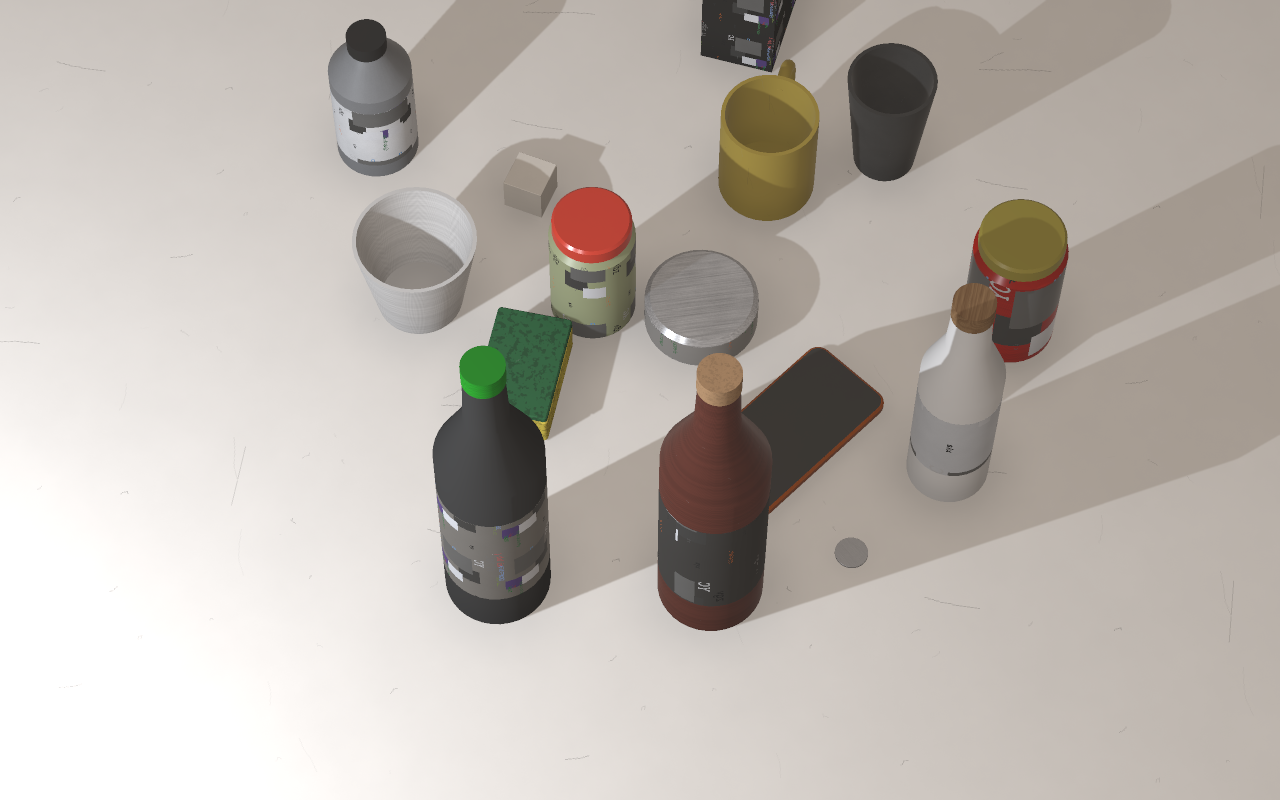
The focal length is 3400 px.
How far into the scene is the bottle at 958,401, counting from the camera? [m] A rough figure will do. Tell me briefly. Roughly 2.4 meters from the viewpoint.
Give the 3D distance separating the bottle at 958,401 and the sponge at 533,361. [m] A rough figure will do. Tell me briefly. 0.3 meters
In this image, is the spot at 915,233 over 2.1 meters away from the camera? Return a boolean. true
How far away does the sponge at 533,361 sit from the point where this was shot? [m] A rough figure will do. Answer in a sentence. It's 2.5 meters away.
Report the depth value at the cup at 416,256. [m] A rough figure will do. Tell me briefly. Maybe 2.6 meters.
